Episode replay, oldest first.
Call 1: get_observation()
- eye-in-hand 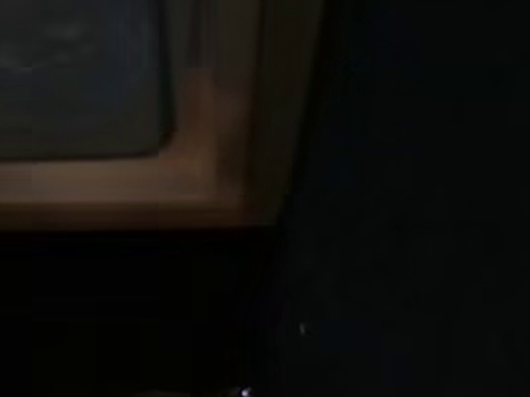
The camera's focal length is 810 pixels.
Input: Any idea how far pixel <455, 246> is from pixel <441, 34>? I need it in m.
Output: 0.124m
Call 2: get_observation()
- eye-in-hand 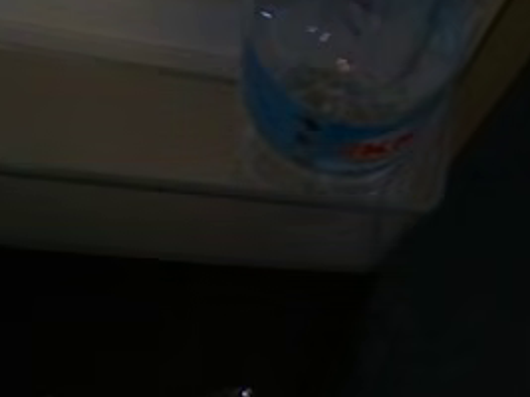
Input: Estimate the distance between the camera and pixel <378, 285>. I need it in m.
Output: 0.464m
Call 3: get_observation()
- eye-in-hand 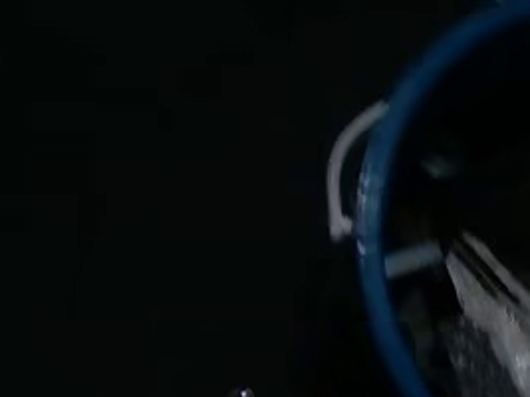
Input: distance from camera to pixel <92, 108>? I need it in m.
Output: 0.515m
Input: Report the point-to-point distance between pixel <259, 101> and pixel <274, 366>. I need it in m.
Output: 0.165m
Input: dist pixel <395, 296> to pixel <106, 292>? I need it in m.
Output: 0.206m
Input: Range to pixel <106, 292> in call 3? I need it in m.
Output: 0.487m
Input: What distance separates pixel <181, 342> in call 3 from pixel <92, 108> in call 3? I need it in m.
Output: 0.151m
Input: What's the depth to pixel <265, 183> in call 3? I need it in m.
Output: 0.507m
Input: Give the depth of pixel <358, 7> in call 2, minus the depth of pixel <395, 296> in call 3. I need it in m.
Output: -0.174m
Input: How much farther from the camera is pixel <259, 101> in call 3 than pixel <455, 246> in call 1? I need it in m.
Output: 0.119m
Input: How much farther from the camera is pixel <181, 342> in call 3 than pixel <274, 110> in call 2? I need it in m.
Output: 0.284m
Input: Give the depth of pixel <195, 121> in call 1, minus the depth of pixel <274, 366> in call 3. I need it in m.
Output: -0.172m
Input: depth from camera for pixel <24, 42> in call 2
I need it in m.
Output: 0.290m
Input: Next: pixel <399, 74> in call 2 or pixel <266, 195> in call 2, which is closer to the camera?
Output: pixel <399, 74> in call 2
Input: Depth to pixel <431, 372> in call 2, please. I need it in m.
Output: 0.451m
